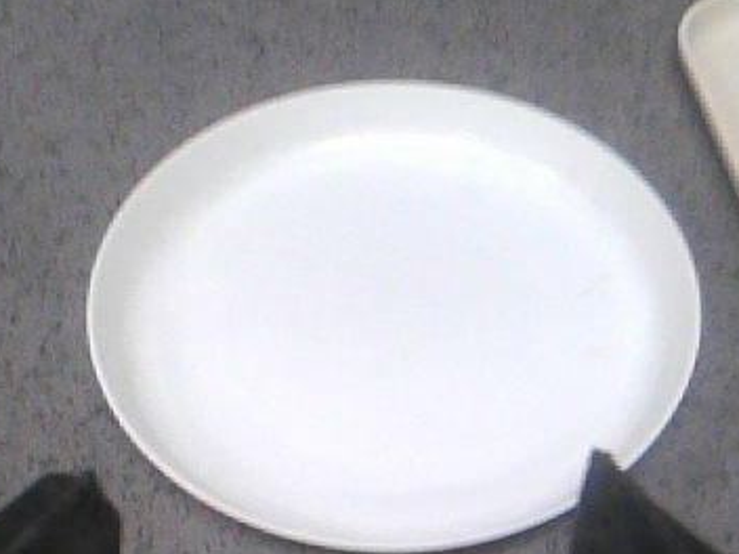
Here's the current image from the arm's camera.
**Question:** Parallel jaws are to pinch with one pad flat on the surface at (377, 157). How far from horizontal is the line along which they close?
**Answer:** 71°

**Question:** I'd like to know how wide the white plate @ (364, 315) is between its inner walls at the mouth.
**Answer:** 17.2 cm

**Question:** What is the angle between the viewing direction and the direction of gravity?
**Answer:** 41°

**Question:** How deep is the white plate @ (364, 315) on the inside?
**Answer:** 1.7 cm

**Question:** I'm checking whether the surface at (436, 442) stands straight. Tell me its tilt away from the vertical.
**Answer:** 88°

